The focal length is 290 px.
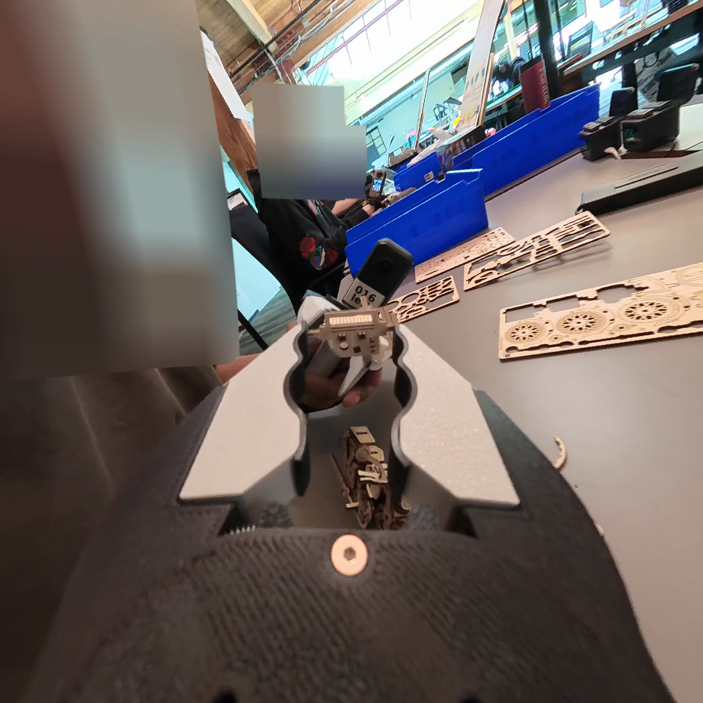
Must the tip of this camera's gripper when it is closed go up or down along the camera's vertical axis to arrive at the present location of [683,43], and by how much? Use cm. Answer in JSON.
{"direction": "up", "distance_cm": 217.3}

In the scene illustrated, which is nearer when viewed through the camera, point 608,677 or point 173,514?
point 608,677

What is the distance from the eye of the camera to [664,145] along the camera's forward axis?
473 millimetres

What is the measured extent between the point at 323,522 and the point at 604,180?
653mm

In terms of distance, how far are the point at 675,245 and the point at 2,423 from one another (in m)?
0.543

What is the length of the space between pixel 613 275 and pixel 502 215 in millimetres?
352

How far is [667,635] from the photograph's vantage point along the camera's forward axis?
0.119 meters

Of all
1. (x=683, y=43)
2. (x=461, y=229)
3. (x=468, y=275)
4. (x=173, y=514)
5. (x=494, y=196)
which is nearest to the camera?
(x=173, y=514)

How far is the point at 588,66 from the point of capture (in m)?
2.188

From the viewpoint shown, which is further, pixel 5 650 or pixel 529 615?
pixel 5 650

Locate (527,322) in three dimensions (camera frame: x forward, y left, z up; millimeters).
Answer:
(303, -181, 30)

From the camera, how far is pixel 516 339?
0.956 ft

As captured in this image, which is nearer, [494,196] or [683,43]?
[494,196]

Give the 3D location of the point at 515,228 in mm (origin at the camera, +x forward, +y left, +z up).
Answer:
(506, -281, 211)

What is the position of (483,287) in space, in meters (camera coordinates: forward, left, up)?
(0.406, -0.181, 0.088)

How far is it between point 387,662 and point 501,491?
39 mm

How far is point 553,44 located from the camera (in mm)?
1163

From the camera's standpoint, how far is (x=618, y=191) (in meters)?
0.386

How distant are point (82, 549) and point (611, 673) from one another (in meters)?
0.250

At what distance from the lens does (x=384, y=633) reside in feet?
0.137

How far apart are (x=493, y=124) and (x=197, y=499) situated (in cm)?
492.9

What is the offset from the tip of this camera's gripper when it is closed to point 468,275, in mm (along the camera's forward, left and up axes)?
(295, -178, 101)

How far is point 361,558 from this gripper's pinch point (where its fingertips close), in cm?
11.3

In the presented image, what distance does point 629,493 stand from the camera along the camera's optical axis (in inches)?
6.27

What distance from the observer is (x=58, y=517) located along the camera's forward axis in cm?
16.7

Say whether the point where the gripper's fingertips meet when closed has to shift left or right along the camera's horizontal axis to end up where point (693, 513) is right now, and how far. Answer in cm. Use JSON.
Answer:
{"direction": "right", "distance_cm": 16.4}

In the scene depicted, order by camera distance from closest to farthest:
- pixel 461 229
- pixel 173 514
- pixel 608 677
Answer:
pixel 608 677 < pixel 173 514 < pixel 461 229
